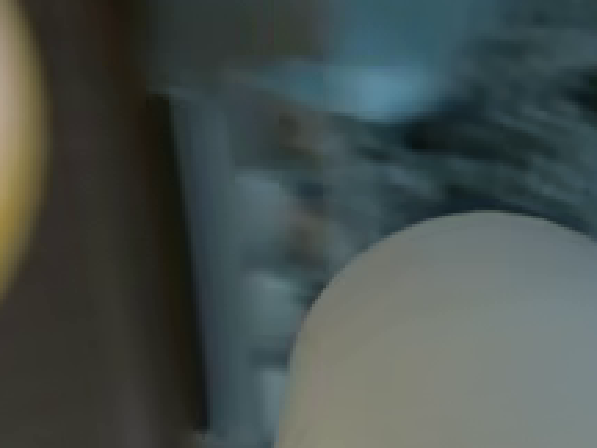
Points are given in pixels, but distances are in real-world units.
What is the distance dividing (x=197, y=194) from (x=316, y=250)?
51mm

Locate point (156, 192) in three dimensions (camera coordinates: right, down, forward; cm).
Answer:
(-5.9, -1.3, 36.6)

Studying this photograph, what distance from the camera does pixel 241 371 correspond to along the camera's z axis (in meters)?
0.36

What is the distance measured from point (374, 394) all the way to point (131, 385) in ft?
0.99

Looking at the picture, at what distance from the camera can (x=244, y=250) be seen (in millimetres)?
351

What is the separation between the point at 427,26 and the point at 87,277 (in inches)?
6.85

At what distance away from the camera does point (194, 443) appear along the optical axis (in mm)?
378

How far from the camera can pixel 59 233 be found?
35.4 centimetres

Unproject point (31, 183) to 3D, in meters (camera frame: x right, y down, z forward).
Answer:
(-0.104, -0.015, 0.344)

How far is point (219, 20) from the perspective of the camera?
0.34 m

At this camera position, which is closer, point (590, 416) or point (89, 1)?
point (590, 416)

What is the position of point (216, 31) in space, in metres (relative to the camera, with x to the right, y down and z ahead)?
(-0.031, -0.071, 0.336)

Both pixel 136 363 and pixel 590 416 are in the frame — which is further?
pixel 136 363

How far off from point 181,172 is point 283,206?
43mm

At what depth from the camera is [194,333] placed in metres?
0.37

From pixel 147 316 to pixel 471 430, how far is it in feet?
1.03

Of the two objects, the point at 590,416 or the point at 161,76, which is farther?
the point at 161,76

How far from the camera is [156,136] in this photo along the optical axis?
0.36m

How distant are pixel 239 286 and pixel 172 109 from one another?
0.243 ft

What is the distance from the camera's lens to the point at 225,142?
0.34m

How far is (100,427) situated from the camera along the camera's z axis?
36.8 cm
